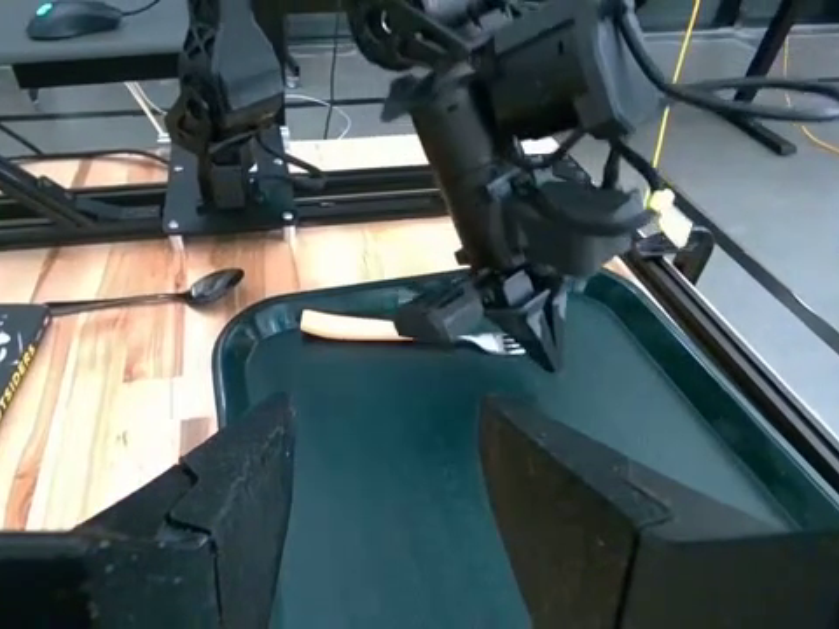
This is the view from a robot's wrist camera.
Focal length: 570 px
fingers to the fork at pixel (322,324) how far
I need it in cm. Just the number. 33.6
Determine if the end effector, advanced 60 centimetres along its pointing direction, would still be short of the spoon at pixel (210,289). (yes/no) No.
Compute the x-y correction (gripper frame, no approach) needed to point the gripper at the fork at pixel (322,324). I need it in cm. left 2.6, then down 10.9
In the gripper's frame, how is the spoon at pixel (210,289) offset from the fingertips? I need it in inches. left 4.8, then down 3.7, then forward 14.2
